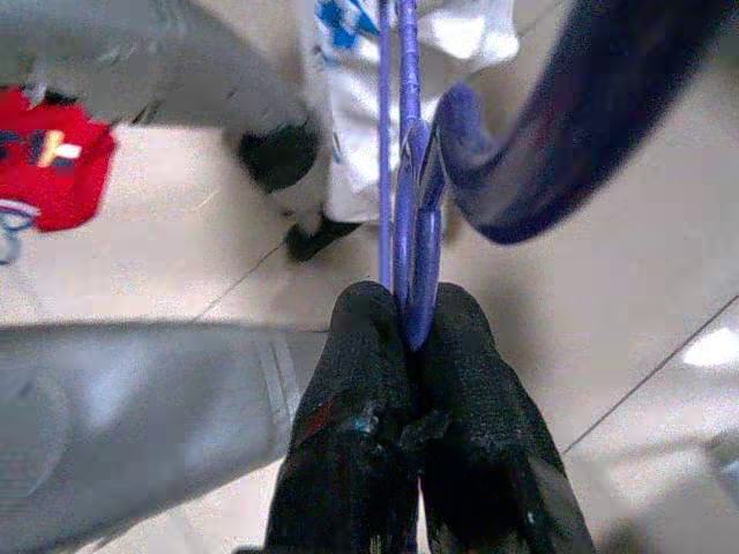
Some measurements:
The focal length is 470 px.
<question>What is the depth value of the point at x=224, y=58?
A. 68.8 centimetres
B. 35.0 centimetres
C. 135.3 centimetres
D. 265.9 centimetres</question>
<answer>B. 35.0 centimetres</answer>
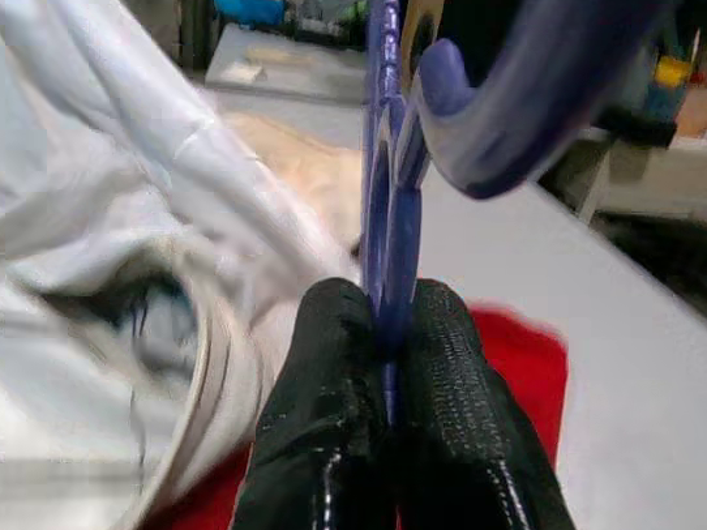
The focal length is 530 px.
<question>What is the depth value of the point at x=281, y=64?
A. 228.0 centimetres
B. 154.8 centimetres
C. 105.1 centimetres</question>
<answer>C. 105.1 centimetres</answer>
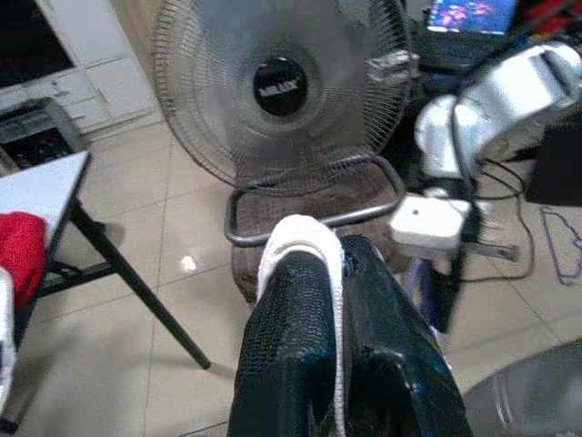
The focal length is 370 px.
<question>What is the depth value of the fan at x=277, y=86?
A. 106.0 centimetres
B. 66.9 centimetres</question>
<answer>B. 66.9 centimetres</answer>
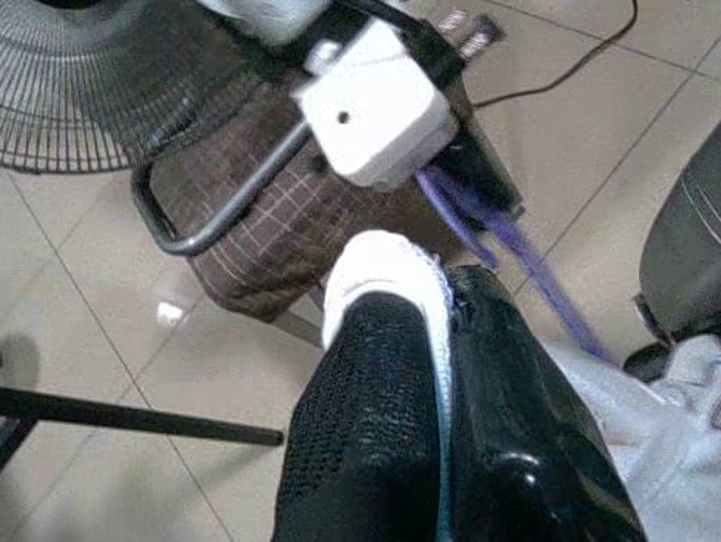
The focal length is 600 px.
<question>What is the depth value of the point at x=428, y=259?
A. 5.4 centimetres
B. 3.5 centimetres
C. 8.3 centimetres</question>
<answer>C. 8.3 centimetres</answer>
